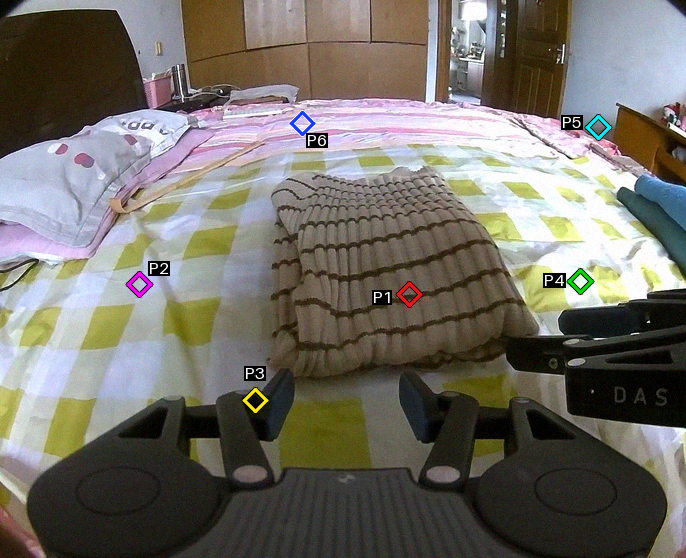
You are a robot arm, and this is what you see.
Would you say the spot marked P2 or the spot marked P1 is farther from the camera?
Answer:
the spot marked P2
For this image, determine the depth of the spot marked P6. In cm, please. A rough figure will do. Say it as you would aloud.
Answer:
eighty-five centimetres
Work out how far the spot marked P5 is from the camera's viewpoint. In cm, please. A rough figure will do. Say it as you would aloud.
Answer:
one hundred sixty-four centimetres
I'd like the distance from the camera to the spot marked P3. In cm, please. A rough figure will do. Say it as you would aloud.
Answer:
ten centimetres
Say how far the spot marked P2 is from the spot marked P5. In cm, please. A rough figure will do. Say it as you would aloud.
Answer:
two hundred seventy centimetres
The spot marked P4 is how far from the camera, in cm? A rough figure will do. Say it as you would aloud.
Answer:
twenty-nine centimetres
